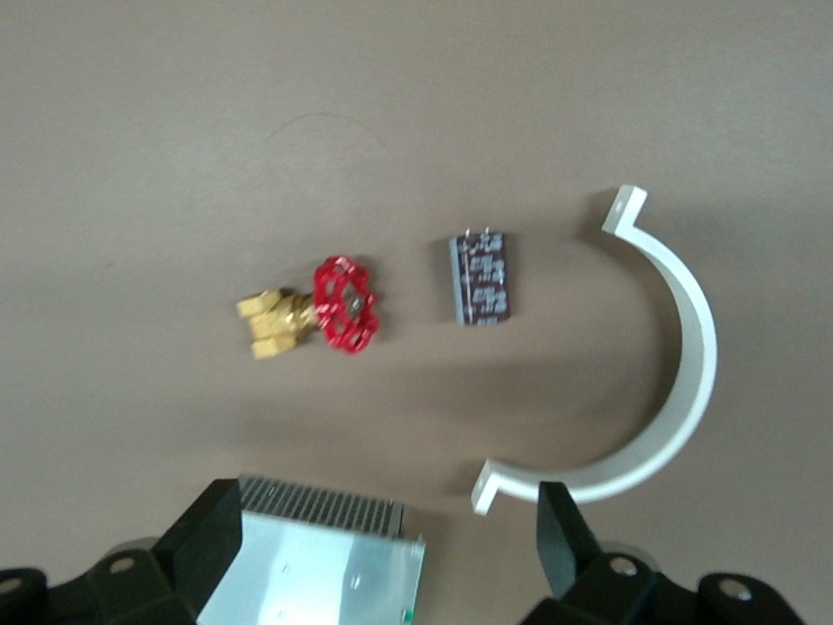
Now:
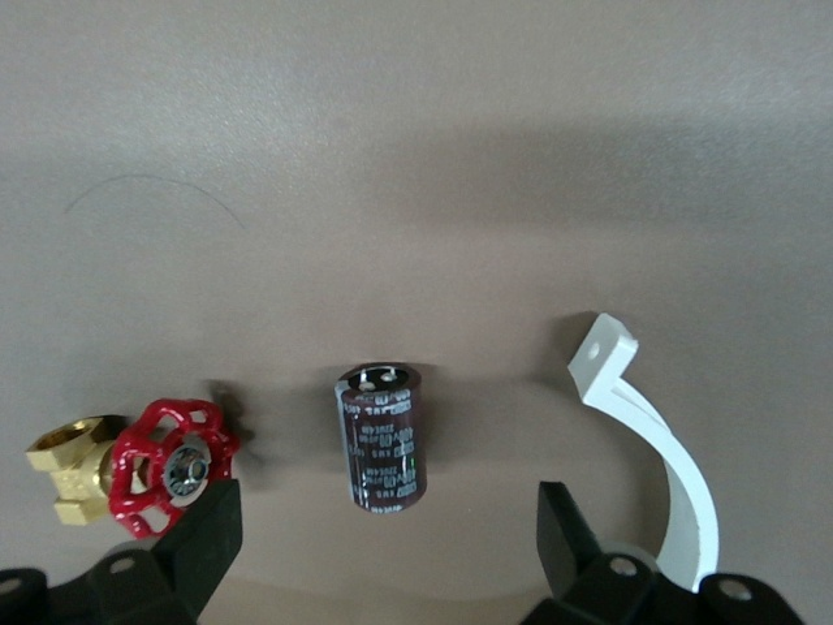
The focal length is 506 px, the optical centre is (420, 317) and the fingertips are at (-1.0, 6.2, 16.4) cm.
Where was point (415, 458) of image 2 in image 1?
[505, 285]
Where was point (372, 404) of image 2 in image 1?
[478, 241]
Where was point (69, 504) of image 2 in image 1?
[264, 341]
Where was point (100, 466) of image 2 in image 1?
[291, 307]
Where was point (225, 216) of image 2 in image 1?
[371, 139]
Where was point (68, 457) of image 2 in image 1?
[267, 302]
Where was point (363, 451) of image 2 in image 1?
[472, 277]
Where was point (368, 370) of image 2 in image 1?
[470, 229]
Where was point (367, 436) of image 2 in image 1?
[475, 266]
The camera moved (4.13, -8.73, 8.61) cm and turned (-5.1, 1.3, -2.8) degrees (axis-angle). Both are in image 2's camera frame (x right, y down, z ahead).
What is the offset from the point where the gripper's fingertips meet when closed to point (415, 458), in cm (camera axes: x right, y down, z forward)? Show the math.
Match in image 1: (505, 285)
Lens distortion: small
With the camera's turn undone = (505, 285) rotated by (5.1, -1.3, 2.8) degrees = (497, 244)
Disparity in y = 244 − 458 = -214 px
Pixels from centre = 244 − 317 = -73 px
Depth = (focal length × move down − pixels from centre × move ahead) ÷ disparity = (506 × (-8.73) − (-73) × 8.61) ÷ (-214) = (-4417.38 − (-628.53)) ÷ (-214) = -3788.85 ÷ (-214) = 17.7 cm
Right of the camera = (x − centre x) × depth ÷ focal length = (415 − 420) × 17.7 ÷ 506 = -0.2 cm
Down from the camera = (y − centre y) × depth ÷ focal length = (458 − 317) × 17.7 ÷ 506 = 4.9 cm
Offset = (right, down, depth) − fingertips = (-0.2, 4.9, 17.7) − (-1.0, 6.2, 16.4) = (0.8, -1.3, 1.3) cm
Is that point where the fingertips would close? maybe
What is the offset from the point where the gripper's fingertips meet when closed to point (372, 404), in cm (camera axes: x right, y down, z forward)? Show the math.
Match in image 1: (478, 241)
Lens distortion: small
With the camera's turn undone = (478, 241) rotated by (5.1, -1.3, 2.8) degrees = (472, 197)
Disparity in y = 197 − 404 = -207 px
Pixels from centre = 197 − 317 = -120 px
Depth = (focal length × move down − pixels from centre × move ahead) ÷ disparity = (506 × (-8.73) − (-120) × 8.61) ÷ (-207) = (-4417.38 − (-1033.2)) ÷ (-207) = -3384.18 ÷ (-207) = 16.3 cm
Right of the camera = (x − centre x) × depth ÷ focal length = (372 − 420) × 16.3 ÷ 506 = -1.5 cm
Down from the camera = (y − centre y) × depth ÷ focal length = (404 − 317) × 16.3 ÷ 506 = 2.8 cm
Offset = (right, down, depth) − fingertips = (-1.5, 2.8, 16.3) − (-1.0, 6.2, 16.4) = (-0.5, -3.4, -0.1) cm
Is that point where the fingertips would close? no
